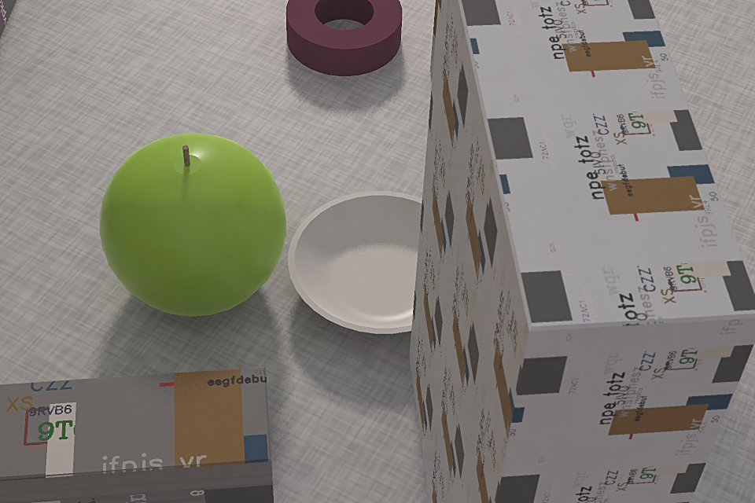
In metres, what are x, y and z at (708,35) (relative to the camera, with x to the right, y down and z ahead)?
(0.185, -0.121, 0.752)

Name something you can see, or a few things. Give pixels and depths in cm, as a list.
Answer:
- bowl (359,260): 63.1 cm

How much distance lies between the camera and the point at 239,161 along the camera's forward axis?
1.896 feet

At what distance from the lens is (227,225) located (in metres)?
0.56

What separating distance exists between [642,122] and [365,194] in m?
0.28

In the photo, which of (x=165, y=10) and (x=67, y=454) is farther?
(x=165, y=10)

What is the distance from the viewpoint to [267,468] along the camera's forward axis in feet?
1.72

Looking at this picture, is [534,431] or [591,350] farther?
[534,431]

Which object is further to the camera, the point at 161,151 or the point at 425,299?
the point at 161,151

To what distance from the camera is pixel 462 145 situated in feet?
1.35

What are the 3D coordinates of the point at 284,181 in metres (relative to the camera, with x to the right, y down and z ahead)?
(-0.046, -0.035, 0.668)

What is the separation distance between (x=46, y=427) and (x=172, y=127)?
212 millimetres

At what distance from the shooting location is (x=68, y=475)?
1.686 feet

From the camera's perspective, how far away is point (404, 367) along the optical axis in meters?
0.60

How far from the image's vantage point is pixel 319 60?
0.71 meters

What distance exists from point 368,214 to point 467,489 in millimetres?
225

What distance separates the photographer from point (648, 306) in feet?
1.08

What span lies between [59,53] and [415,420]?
0.981 feet
